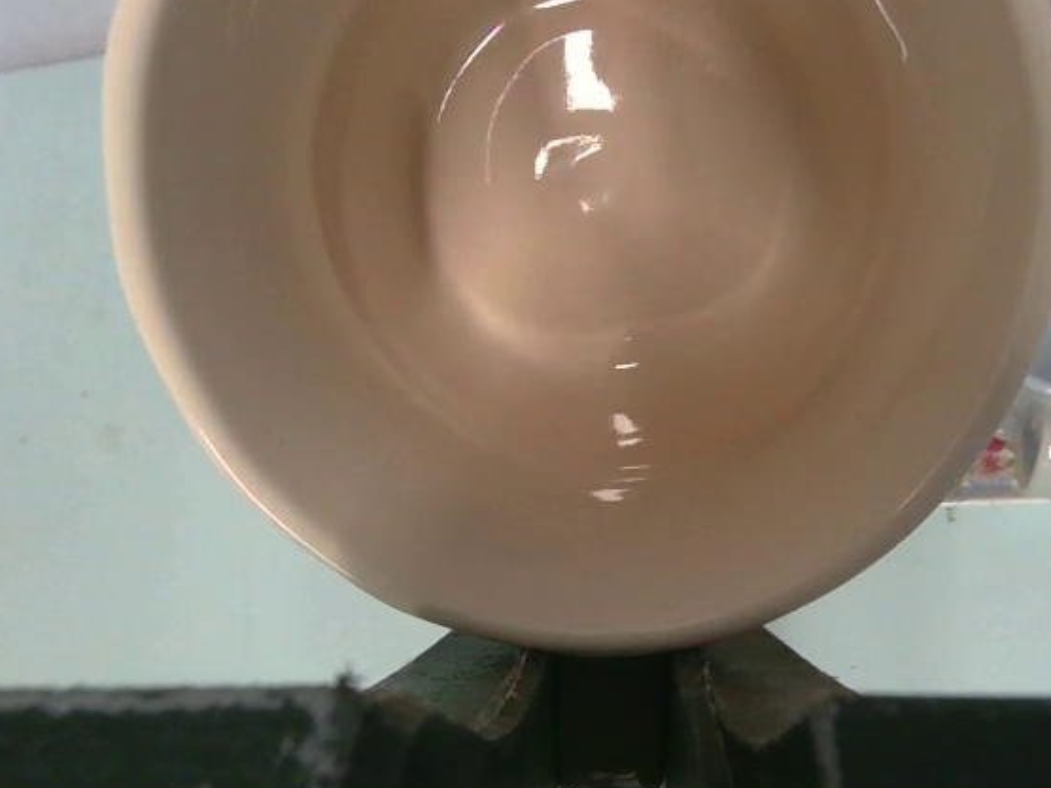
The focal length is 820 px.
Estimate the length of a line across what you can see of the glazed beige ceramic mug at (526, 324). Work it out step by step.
Real size ~ 8.9 cm
Endpoints: (138, 324), (1042, 324)
Size in pixels = 1042 - 138 = 904 px
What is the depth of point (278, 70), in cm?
9.4
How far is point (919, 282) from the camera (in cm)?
9.5
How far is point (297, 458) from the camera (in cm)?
8.8
